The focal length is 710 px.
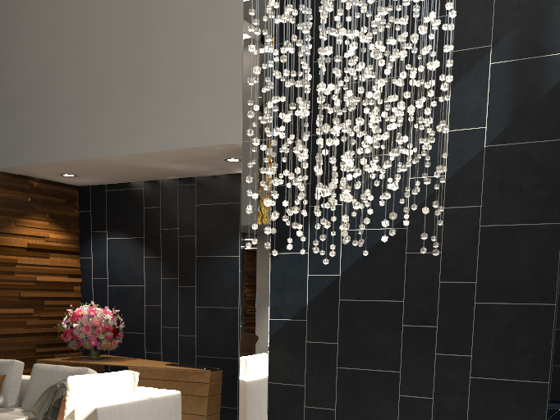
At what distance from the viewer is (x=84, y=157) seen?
24.2 feet

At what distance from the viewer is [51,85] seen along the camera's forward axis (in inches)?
301

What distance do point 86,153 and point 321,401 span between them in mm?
3438

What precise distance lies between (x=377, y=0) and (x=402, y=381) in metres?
2.89

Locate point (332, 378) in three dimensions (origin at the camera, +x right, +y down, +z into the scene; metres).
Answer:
(0.44, 1.37, 5.80)

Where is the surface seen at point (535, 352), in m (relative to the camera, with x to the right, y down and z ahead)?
(1.85, 1.00, 5.06)

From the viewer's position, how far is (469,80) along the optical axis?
558 centimetres

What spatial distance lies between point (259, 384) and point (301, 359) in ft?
1.59

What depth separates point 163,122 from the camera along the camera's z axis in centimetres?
691

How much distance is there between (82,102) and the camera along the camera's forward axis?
743 cm

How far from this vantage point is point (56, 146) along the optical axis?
756 centimetres

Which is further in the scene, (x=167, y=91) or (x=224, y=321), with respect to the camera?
(x=224, y=321)

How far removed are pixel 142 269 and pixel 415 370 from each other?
4.13m

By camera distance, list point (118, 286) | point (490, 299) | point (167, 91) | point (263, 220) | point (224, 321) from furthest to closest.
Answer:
point (118, 286) > point (224, 321) > point (167, 91) > point (263, 220) > point (490, 299)

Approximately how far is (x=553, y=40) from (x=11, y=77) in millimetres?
5314

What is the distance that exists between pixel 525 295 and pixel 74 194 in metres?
5.87

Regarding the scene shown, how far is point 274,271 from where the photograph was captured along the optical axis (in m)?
6.18

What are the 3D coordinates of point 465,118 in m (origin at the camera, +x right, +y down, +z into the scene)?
(1.35, -0.63, 5.55)

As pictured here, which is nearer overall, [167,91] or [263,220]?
[263,220]

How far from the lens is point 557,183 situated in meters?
5.17

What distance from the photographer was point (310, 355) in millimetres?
5921

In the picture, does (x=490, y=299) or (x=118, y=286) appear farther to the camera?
(x=118, y=286)

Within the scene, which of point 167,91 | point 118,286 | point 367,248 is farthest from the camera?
point 118,286
